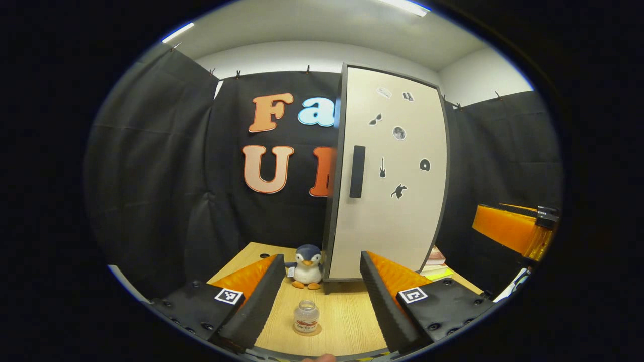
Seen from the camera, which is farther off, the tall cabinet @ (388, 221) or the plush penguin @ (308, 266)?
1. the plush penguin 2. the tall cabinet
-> 1. the plush penguin
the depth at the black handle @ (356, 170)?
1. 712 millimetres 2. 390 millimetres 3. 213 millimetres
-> 2. 390 millimetres
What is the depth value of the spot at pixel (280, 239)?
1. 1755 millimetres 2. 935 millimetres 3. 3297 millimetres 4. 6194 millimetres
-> 2. 935 millimetres
